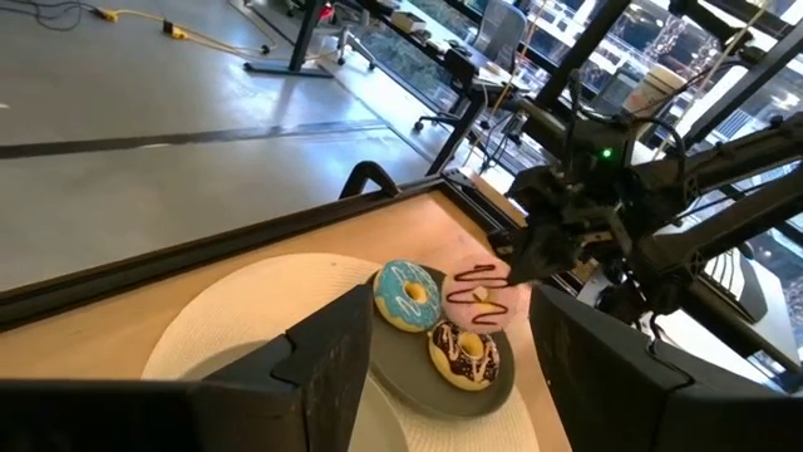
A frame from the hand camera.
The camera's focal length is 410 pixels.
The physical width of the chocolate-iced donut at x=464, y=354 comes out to 0.08 metres.
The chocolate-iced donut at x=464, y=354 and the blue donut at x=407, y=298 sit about 0.08 metres from each other.
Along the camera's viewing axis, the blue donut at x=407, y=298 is 0.44 metres out.
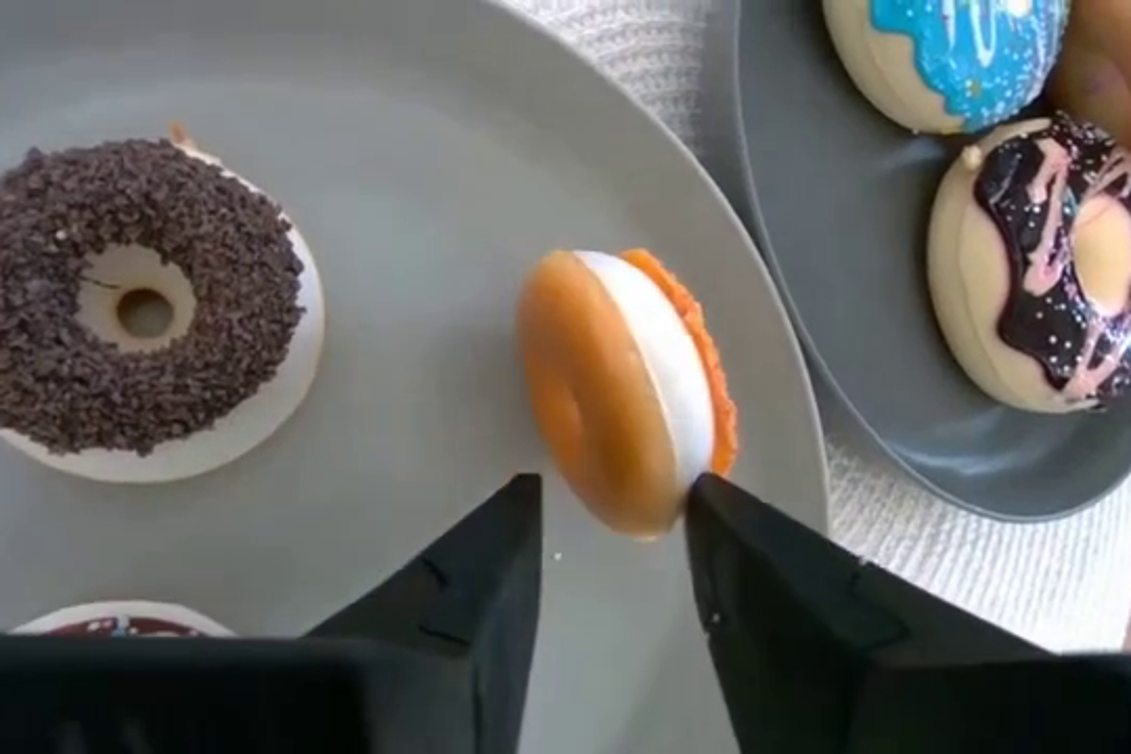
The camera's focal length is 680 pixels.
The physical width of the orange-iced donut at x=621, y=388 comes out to 0.03 metres.
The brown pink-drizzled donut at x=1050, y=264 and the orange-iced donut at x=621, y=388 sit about 0.14 metres from each other.
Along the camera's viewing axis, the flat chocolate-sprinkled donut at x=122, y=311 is 0.09 metres out.
